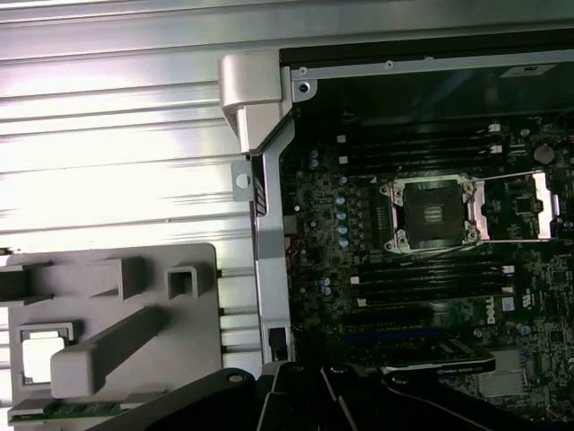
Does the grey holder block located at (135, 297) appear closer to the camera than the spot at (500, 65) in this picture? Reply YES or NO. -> NO
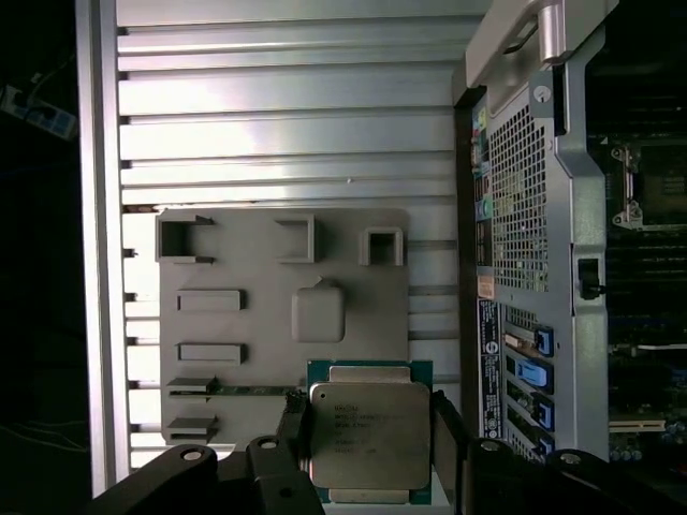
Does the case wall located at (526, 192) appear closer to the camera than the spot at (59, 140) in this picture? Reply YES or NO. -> YES
